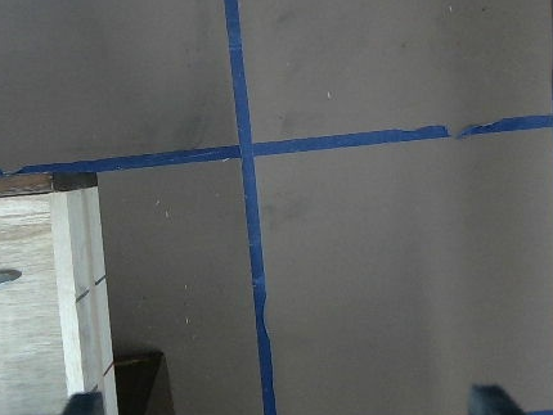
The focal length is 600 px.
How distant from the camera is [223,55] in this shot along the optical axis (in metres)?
0.44

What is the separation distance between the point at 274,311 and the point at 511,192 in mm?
205

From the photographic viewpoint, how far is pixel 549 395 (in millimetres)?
503

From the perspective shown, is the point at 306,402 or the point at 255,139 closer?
the point at 255,139

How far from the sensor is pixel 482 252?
0.48 metres

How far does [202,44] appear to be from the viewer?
0.44 meters

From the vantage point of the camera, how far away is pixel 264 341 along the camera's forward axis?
483 millimetres

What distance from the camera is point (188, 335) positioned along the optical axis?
1.572 feet

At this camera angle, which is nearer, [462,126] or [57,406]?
[57,406]

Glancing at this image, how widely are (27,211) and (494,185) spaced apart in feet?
1.11

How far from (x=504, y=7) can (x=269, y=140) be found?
19.9 cm

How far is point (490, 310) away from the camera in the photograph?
0.49 m

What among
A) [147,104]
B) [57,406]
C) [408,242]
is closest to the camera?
[57,406]

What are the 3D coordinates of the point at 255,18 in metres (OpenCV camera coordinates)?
(-0.016, -0.140, 0.437)

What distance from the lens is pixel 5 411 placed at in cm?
34.9

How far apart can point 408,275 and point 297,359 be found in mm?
110

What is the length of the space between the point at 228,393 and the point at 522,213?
272mm

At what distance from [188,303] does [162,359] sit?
0.163 ft

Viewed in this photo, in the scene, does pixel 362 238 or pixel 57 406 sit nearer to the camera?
pixel 57 406

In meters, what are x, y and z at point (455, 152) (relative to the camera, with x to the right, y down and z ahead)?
(0.136, -0.042, 0.463)

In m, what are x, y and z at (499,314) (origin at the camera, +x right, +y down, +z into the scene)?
(0.176, 0.084, 0.489)

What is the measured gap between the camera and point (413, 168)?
1.522 feet

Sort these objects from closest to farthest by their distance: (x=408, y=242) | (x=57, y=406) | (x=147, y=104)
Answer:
(x=57, y=406) < (x=147, y=104) < (x=408, y=242)
